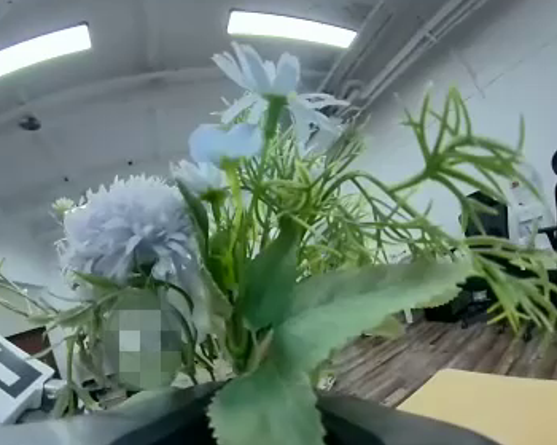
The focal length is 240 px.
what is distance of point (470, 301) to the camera 2.31 m
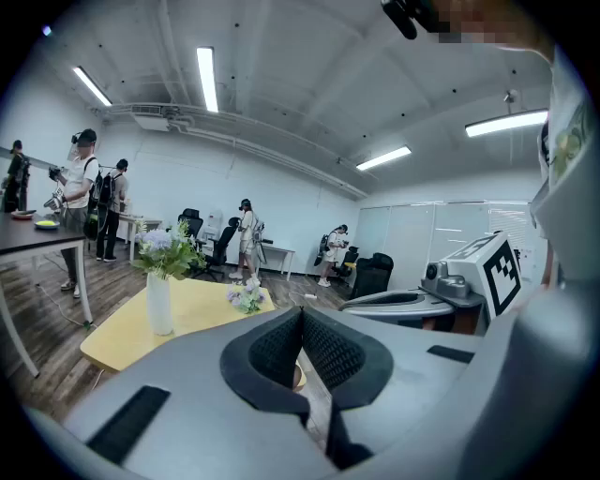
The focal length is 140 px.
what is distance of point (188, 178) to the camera 2.89 m
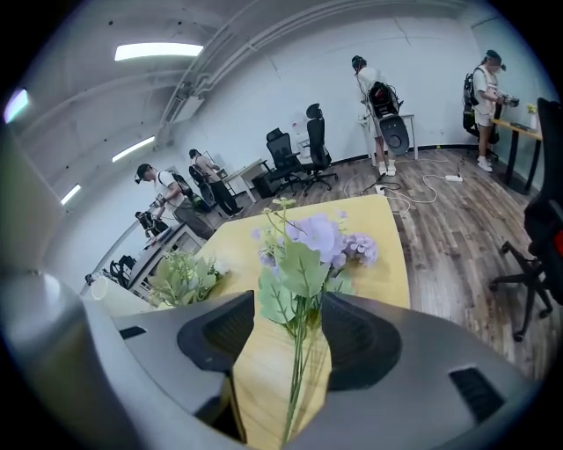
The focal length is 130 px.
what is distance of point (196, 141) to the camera 3.60 m
